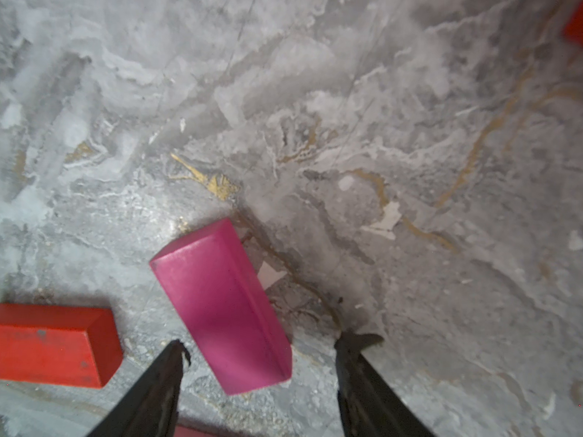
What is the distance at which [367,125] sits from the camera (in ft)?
0.261

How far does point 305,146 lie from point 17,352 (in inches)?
5.55

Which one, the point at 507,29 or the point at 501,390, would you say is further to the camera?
the point at 501,390

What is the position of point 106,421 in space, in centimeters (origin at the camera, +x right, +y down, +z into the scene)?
(-4.6, 4.7, 5.6)

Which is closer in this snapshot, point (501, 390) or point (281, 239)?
point (281, 239)

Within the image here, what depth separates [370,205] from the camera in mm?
87

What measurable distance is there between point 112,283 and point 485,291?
0.477 feet

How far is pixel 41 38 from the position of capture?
7.0 centimetres

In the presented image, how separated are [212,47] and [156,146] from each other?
35 mm

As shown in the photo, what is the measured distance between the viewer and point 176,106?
7.7cm

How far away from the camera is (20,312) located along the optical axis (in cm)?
9.3

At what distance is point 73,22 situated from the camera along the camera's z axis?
6.9 centimetres

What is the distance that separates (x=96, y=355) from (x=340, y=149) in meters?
0.120

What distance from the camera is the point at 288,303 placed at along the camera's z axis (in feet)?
0.324

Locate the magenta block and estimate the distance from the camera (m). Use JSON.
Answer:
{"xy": [224, 305], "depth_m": 0.079}

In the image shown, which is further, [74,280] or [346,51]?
[74,280]

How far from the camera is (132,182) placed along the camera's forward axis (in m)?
0.084

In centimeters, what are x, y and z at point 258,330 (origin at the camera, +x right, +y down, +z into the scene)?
(-1.2, 3.5, 8.1)
